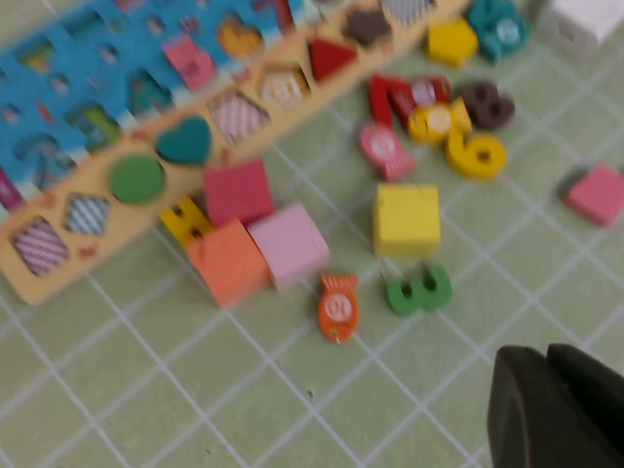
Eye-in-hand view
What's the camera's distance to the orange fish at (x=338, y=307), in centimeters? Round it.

The depth is 35 centimeters.

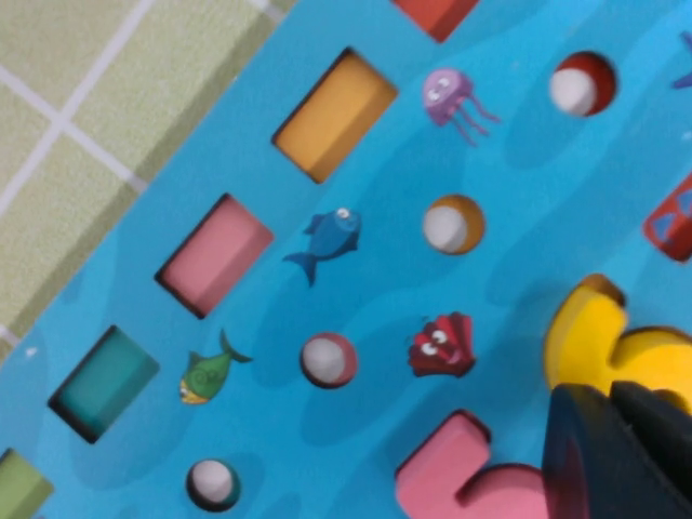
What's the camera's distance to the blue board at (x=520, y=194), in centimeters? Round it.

The depth is 13 centimeters.

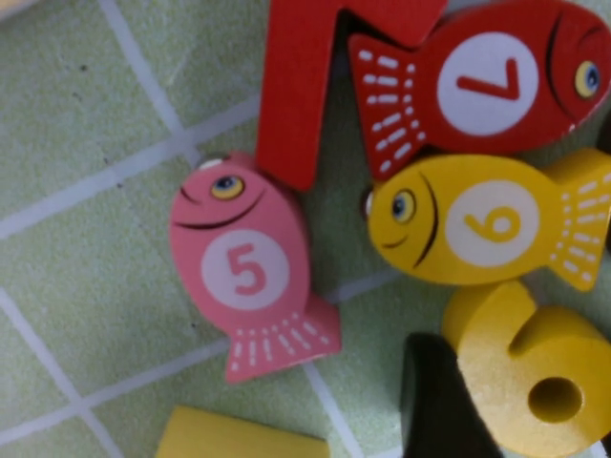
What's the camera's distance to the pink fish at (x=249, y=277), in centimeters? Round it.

The depth is 9 centimeters.

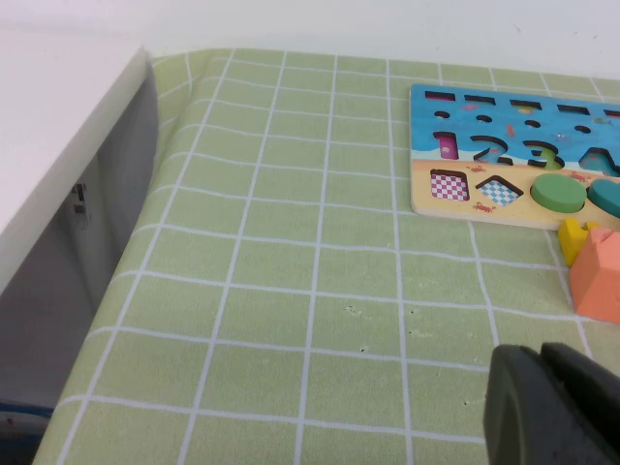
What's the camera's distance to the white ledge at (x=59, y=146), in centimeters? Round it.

The depth is 44 centimeters.

